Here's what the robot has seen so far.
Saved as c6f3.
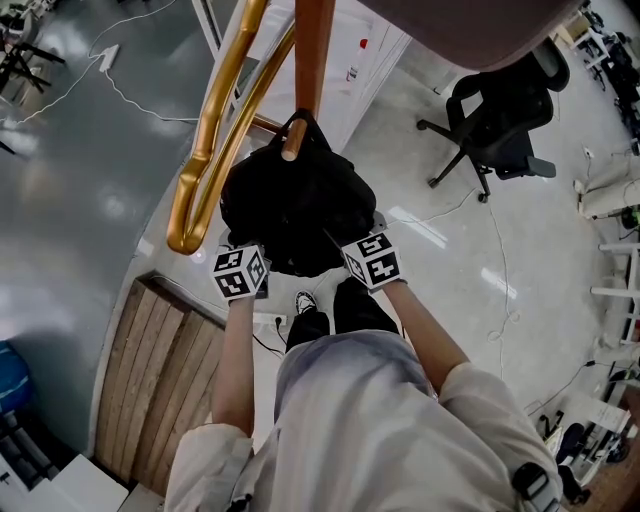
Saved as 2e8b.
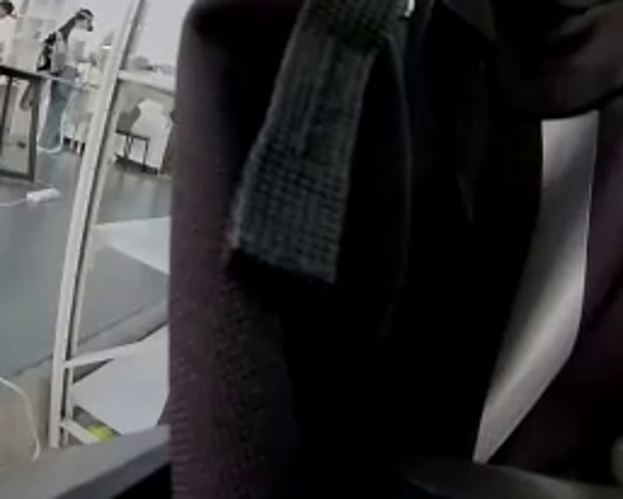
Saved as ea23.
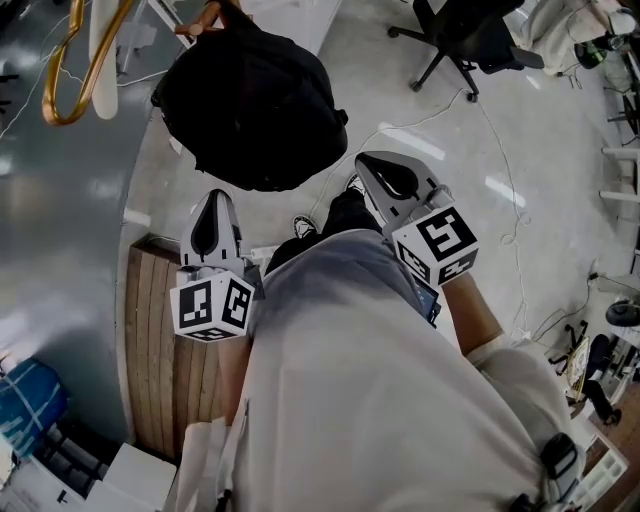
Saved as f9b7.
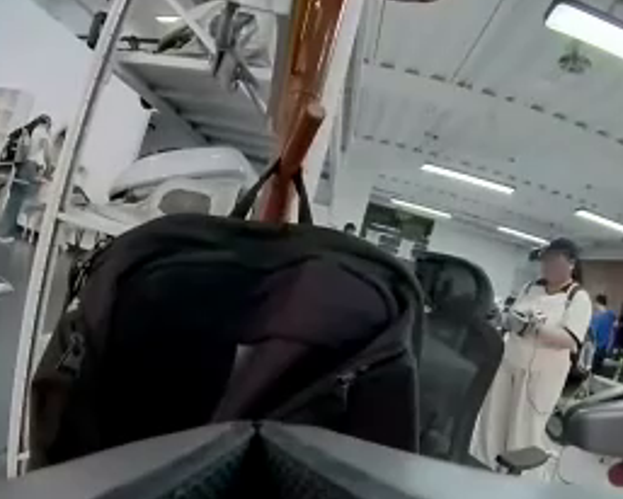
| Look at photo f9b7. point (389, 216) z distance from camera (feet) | 16 |
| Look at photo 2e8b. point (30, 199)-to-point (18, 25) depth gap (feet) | 6 |
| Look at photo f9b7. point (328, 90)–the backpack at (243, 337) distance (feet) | 2 |
